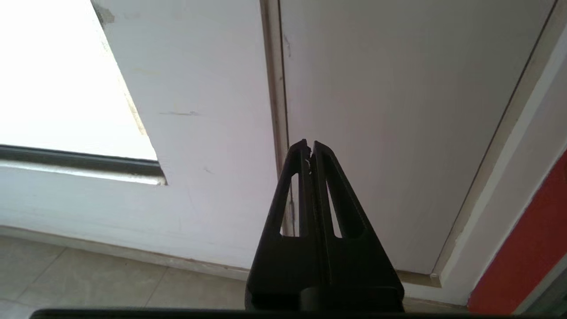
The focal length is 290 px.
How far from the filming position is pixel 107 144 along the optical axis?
1.031 meters

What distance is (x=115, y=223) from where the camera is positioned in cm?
121.9

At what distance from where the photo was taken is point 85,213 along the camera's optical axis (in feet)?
4.020

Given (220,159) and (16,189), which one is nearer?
(220,159)

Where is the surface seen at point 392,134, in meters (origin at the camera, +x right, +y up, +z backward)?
(0.276, 0.070, -0.720)

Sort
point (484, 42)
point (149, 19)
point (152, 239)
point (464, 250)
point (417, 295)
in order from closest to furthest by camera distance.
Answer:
1. point (484, 42)
2. point (149, 19)
3. point (464, 250)
4. point (417, 295)
5. point (152, 239)

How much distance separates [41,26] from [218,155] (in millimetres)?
594

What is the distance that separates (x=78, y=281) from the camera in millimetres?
1293

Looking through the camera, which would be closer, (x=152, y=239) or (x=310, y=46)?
(x=310, y=46)

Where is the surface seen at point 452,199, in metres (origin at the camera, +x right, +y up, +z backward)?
(0.475, -0.104, -0.797)

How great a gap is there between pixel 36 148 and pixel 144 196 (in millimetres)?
506

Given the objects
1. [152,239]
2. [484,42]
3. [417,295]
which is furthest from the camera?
[152,239]

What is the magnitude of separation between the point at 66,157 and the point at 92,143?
0.156 metres

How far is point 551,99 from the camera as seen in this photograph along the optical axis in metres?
0.563

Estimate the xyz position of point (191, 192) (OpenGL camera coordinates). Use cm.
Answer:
(-31.1, -10.4, -98.2)

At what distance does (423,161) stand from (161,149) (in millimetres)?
758

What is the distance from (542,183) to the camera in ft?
2.170

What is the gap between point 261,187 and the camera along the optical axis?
896 millimetres

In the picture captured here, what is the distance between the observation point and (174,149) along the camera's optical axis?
879 mm

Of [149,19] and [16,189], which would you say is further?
[16,189]

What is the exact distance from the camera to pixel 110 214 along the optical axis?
3.884 ft

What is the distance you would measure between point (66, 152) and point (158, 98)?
0.614 metres

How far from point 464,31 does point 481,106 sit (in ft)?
0.575
